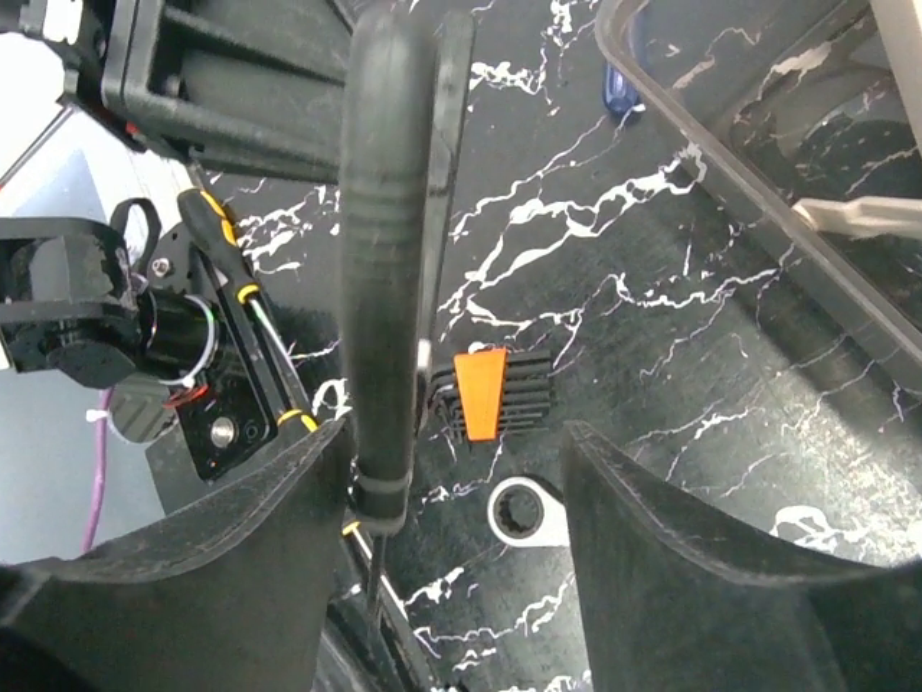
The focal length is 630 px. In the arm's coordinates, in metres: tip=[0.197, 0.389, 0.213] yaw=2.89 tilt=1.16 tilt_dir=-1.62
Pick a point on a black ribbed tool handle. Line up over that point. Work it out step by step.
Black ribbed tool handle: pixel (389, 85)
Spot straight below the gripper: (612, 472)
Gap right in the image ≈ 0.031 m (measured in the arm's xy plane; from this camera angle, the point appears left of the landing spot)
Gap up in the image ≈ 0.028 m
Image right, in the arm's axes = (cos(yaw), sin(yaw)) = (cos(2.89), sin(2.89)) = (-0.969, 0.249)
Image up, in the arm's axes = (-sin(yaw), cos(yaw)) = (-0.249, -0.969)
Move = gap right × image right + gap up × image up = 0.031 × (-0.969, 0.249) + 0.028 × (-0.249, -0.969) = (-0.037, -0.019) m
New position = tip + move = (0.197, 0.389) + (-0.037, -0.019) = (0.160, 0.370) m
Length of the move = √((-0.037)² + (-0.019)²) = 0.042 m
Lined up already (within 0.02 m)? 0.042 ≥ 0.02, so no
